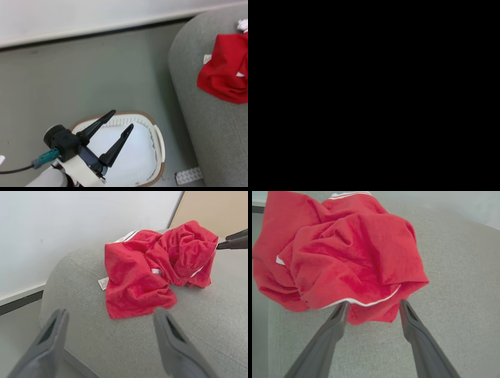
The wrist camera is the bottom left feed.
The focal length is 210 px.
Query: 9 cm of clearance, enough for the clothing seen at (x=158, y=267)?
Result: Nope.
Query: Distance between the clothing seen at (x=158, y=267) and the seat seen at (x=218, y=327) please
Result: Approximately 16.3 cm.
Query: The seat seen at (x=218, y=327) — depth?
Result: Approximately 40.0 cm.
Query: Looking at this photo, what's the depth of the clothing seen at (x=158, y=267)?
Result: Approximately 40.8 cm.
